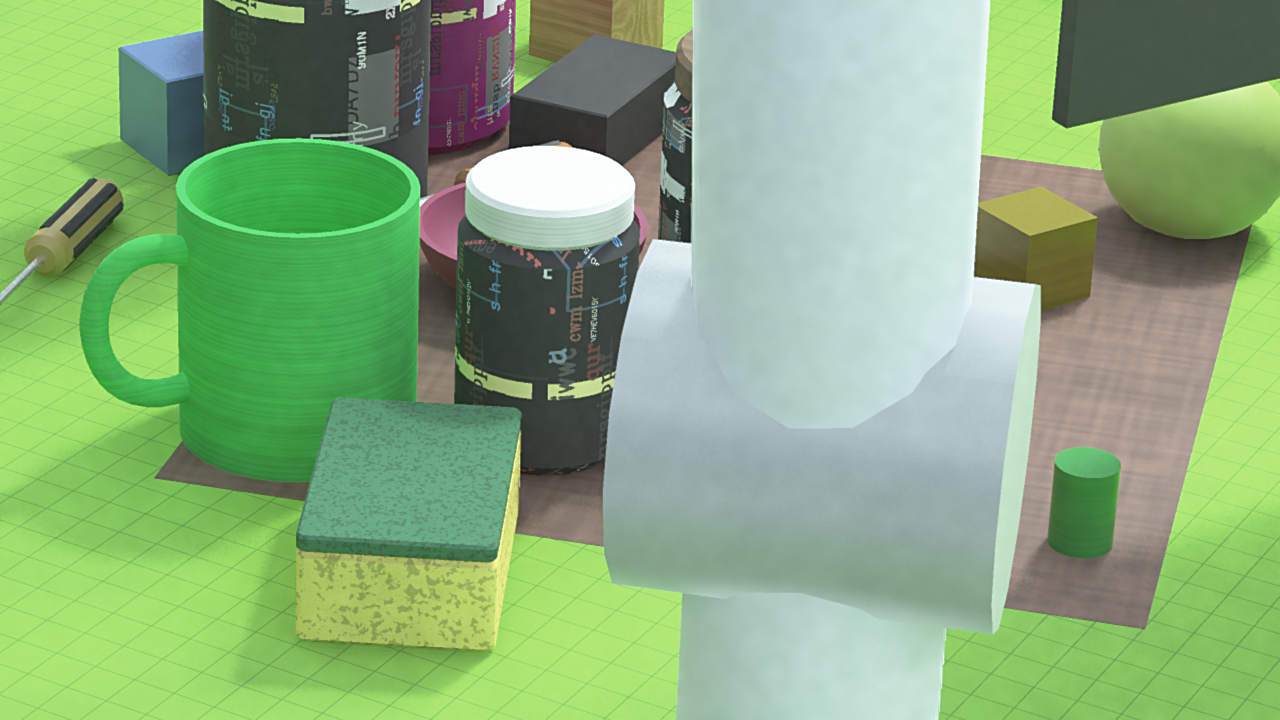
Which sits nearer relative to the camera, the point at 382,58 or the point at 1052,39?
the point at 382,58

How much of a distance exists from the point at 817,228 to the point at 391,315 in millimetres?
423

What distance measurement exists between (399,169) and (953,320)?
42.6cm

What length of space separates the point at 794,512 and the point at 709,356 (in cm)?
4.5

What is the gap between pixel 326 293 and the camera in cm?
135.6

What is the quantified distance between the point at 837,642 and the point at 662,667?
0.804ft

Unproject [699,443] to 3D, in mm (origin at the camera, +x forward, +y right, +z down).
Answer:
(1016, 15, 21)

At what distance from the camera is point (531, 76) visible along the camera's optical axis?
1722 millimetres

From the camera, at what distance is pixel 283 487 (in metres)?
1.382

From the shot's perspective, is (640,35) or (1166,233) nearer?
(1166,233)

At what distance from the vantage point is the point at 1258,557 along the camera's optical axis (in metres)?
1.365

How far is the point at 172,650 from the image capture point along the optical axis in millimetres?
1282

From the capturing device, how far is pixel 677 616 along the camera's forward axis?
131.4 cm

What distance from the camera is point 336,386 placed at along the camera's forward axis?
1.373 metres

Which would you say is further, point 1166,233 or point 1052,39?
point 1052,39

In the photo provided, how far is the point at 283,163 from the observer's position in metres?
1.419

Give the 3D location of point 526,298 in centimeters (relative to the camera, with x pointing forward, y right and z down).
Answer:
(136.1, -3.8, -2.1)
